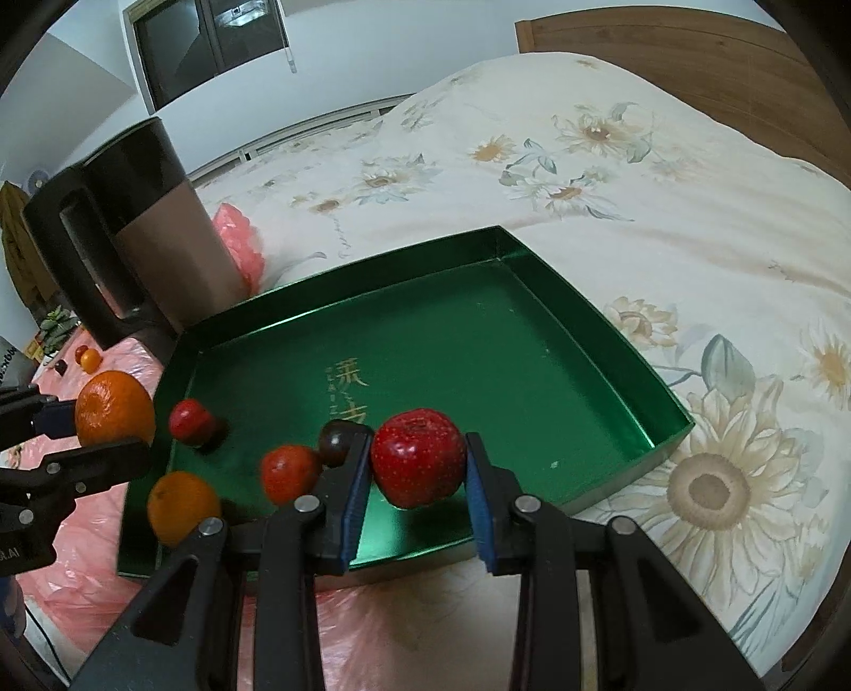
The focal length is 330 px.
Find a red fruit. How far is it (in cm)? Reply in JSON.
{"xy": [418, 457], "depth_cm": 9.9}
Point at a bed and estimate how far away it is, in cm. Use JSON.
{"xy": [612, 176], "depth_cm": 33.4}
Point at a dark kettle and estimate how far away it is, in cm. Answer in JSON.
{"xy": [143, 250], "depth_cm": 18.8}
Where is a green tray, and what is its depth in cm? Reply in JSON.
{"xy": [612, 340], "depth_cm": 15.7}
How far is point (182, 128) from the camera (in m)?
1.19
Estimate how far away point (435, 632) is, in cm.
9.9
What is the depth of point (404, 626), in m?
0.10
